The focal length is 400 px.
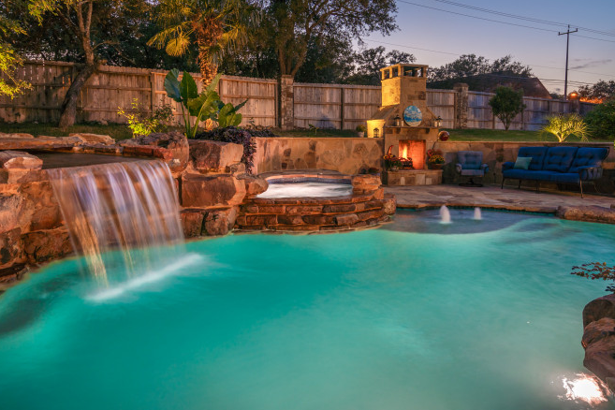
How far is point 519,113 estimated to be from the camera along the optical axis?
20879 millimetres

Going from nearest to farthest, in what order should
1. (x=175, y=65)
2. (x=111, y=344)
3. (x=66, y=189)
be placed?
(x=111, y=344) < (x=66, y=189) < (x=175, y=65)

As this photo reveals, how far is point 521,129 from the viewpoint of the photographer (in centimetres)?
2098

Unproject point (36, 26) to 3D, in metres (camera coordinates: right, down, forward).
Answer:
(-9.71, -6.41, 13.74)

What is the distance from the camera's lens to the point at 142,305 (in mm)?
4054

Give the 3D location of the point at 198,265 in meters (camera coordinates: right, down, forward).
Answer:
(-1.36, 0.72, 5.12)

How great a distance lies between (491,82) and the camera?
93.8ft

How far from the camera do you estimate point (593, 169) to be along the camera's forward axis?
8319mm

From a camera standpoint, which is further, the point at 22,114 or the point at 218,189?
the point at 22,114

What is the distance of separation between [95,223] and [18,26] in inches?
271

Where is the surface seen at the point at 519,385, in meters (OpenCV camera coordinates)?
(1.43, 1.19, 2.85)

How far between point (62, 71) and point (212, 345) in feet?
42.9

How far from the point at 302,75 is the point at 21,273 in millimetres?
18547

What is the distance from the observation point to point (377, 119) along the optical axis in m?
11.2

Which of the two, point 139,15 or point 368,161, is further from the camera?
point 139,15

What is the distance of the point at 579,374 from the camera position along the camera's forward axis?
2.90 metres

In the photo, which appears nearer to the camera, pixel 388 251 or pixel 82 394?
pixel 82 394

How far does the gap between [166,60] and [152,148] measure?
14.2 meters

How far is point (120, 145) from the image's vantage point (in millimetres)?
5985

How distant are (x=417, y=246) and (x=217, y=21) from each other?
31.0ft

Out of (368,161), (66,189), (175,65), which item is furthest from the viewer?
(175,65)

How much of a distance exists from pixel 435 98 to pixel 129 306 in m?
18.3

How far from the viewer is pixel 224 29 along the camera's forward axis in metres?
12.0
